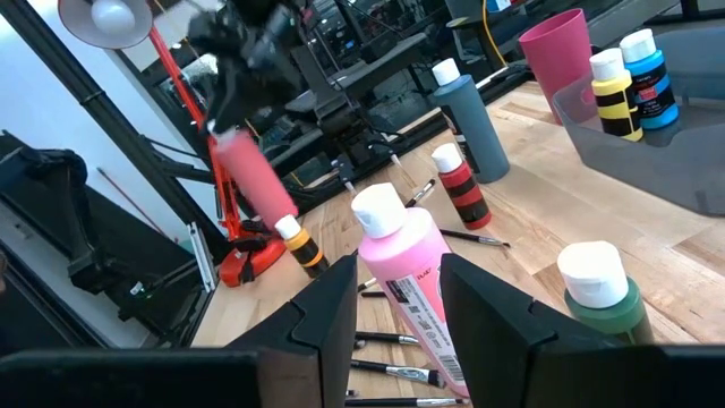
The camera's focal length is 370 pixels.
**Report the horizontal and vertical correction that brings the gripper in line with the yellow bottle seen at (617,108). Roughly is fine.**
25 cm right, 2 cm up.

**Report the horizontal and vertical correction that brings the gripper in line with the blue bottle seen at (658,108). Roughly is fine.**
30 cm right, 2 cm up.

**Report the horizontal and vertical correction that brings the gripper in line with the green bottle seen at (603,296). Roughly is fine.**
10 cm right, 4 cm down.

**How far left or right of the fingertips is the red bottle seen at (454,170)? Roughly is fine.**
8 cm right.

**how far in front of the tool tip is the red bottle seen at (454,170), along the approach
Roughly is fine.**
29 cm.

